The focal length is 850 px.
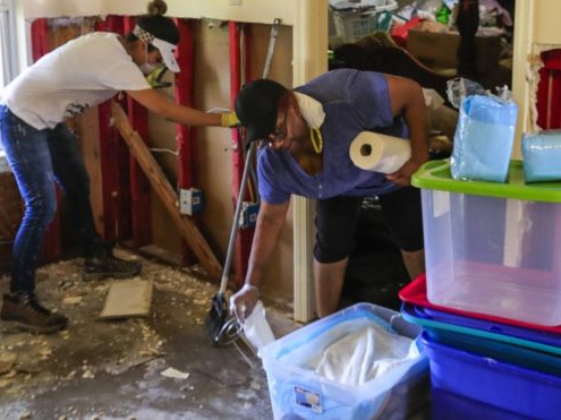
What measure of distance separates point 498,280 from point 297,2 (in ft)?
4.78

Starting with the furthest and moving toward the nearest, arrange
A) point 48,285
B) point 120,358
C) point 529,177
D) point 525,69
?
point 48,285 > point 120,358 > point 525,69 > point 529,177

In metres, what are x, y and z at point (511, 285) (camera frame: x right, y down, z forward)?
(0.61, 0.20, 2.22)

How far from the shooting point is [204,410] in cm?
291

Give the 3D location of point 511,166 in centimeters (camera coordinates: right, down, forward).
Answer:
(63, -12, 231)

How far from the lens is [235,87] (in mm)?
3681

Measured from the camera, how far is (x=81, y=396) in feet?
9.92

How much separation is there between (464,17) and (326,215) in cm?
187

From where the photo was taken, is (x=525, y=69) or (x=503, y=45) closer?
(x=525, y=69)

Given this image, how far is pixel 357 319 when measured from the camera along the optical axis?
9.21ft

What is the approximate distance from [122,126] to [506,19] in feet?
7.67

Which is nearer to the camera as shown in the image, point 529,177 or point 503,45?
point 529,177

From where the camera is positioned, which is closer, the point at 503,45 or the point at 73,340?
the point at 73,340

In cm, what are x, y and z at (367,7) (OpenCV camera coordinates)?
(48, -111, 464)

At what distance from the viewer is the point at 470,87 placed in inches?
97.8

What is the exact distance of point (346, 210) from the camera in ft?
10.3

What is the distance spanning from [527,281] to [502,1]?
3330 millimetres

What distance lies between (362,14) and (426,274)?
256cm

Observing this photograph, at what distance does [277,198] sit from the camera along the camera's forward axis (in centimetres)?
293

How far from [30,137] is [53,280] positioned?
89 cm

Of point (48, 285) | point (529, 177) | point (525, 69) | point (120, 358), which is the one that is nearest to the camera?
point (529, 177)

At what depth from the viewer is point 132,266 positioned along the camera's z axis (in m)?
4.20

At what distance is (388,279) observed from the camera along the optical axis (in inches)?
147
